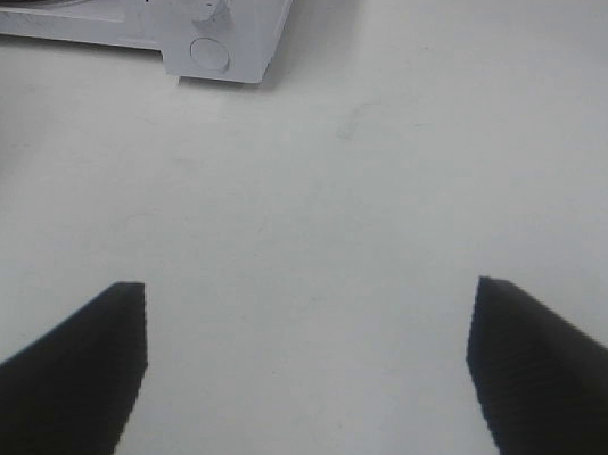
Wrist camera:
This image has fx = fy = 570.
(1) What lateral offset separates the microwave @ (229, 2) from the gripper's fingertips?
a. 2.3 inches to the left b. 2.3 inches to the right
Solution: a.
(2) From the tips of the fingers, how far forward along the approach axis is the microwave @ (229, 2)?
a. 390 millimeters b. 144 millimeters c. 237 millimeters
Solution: a.
